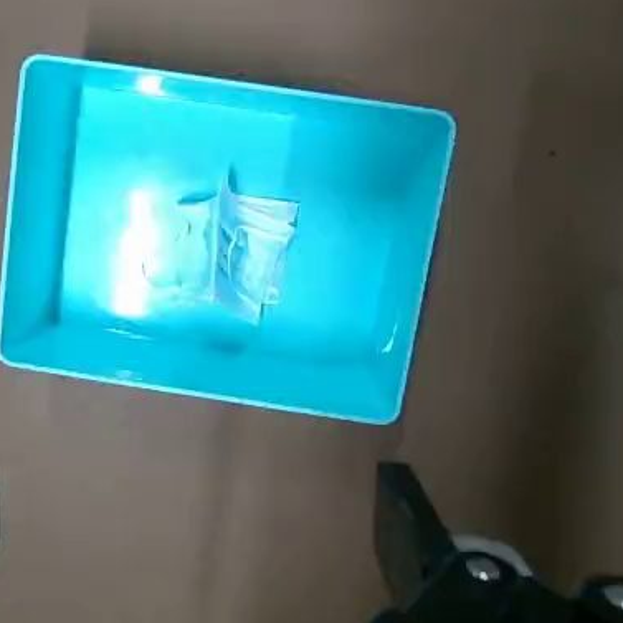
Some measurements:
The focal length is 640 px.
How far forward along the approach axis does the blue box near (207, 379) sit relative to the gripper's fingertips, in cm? Roughly 36.3 cm.
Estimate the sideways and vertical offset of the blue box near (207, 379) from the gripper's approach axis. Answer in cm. Left 1.2 cm / down 9.1 cm.
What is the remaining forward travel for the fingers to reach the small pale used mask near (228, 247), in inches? Roughly 16.8 in.
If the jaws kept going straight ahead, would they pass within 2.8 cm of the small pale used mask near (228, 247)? Yes.
